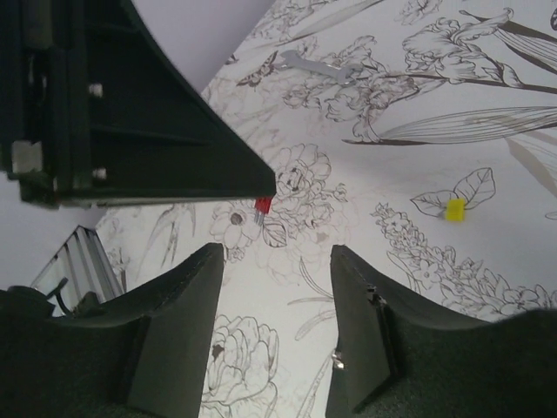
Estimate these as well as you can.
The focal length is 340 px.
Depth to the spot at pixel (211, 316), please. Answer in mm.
127 mm
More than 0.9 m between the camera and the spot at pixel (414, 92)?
No
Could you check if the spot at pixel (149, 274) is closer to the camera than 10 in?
No
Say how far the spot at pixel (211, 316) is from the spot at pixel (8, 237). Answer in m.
0.696 m
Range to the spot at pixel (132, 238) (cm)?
54.9 cm
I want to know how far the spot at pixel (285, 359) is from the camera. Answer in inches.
11.7 in
